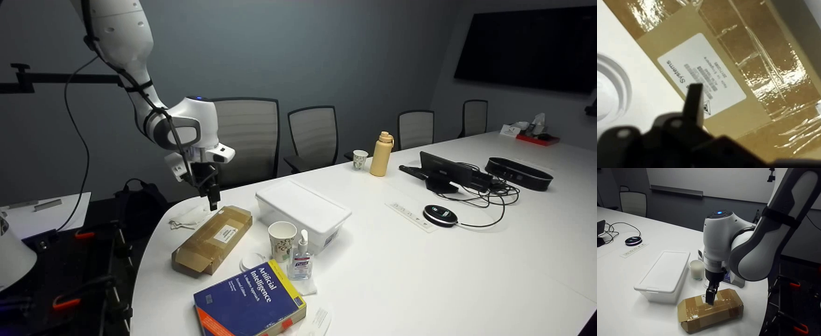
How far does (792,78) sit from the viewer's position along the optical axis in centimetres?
25.5

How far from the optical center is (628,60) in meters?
0.317

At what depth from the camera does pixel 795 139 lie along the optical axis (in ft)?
0.924

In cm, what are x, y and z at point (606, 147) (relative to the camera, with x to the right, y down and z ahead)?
(-3.3, 2.0, 9.9)

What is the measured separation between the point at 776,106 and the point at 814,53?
60 millimetres

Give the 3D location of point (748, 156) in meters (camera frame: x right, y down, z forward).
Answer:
(0.012, 0.021, 0.087)

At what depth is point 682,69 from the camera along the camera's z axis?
0.262 m

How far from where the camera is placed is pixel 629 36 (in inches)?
12.04

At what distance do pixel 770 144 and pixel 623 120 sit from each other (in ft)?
0.552

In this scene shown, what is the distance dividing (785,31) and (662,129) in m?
0.162

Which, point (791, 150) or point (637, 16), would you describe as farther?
point (791, 150)

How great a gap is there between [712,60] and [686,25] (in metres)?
0.038

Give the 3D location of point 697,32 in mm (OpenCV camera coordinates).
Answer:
(-9, -43, 244)

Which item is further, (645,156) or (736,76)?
(736,76)

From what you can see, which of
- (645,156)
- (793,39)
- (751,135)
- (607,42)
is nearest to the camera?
(645,156)

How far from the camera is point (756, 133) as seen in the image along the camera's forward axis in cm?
28.2

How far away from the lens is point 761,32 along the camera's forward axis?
239 mm

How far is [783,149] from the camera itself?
28.8cm

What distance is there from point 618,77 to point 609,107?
1.41 inches

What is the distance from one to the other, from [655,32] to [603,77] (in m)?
0.094

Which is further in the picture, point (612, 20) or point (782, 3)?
point (612, 20)

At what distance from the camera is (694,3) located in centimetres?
23.3

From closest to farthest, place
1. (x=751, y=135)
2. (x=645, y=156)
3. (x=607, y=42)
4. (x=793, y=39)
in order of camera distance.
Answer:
(x=645, y=156) < (x=793, y=39) < (x=751, y=135) < (x=607, y=42)
